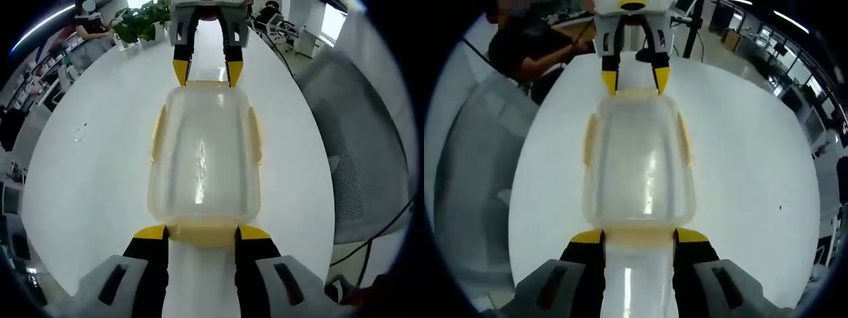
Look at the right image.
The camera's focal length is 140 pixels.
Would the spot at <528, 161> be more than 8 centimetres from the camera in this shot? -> Yes
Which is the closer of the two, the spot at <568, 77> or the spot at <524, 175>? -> The spot at <524, 175>
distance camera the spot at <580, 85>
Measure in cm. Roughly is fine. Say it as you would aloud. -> Twenty-eight centimetres
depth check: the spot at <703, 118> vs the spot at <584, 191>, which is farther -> The spot at <703, 118>
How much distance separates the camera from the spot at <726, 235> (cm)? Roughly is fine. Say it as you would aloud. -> Eighteen centimetres
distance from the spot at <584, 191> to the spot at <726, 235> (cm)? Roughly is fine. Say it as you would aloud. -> Twenty-four centimetres
